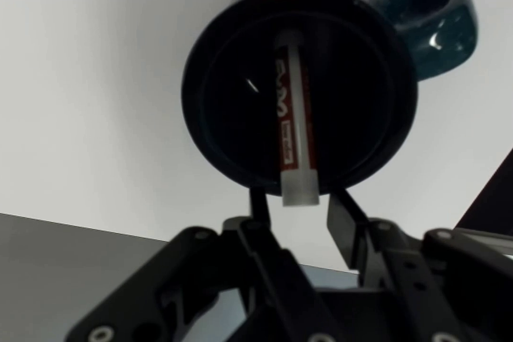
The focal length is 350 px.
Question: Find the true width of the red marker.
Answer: Around 1.6 cm.

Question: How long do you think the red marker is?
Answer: Around 8.9 cm.

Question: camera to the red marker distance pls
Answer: Around 17.1 cm.

